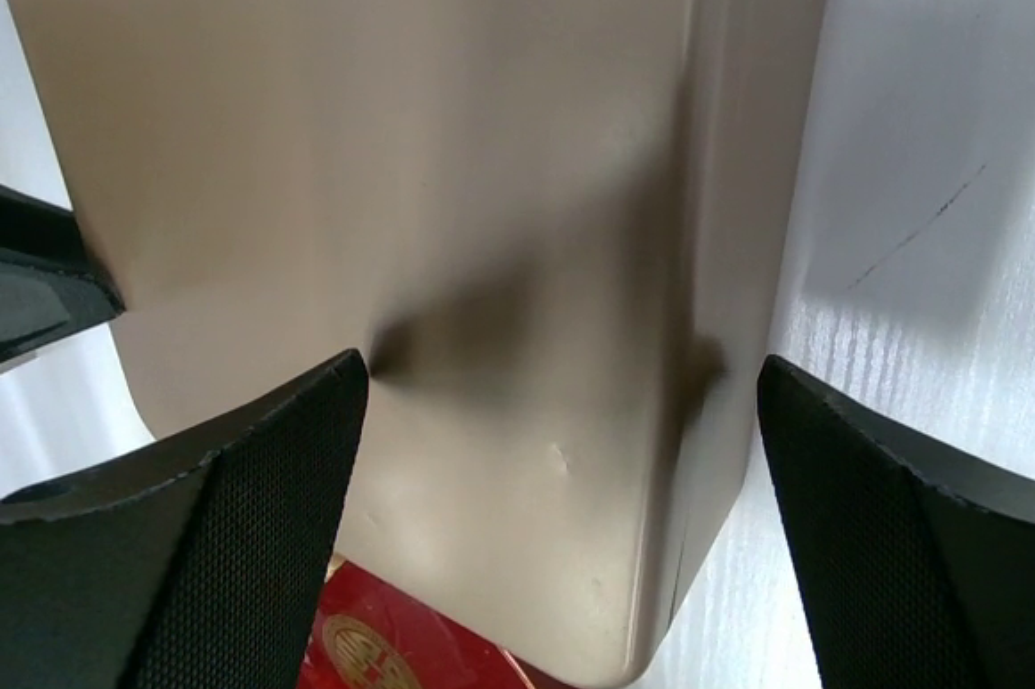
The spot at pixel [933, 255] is 0 cm above the table.
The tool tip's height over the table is 5 cm.
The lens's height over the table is 16 cm.
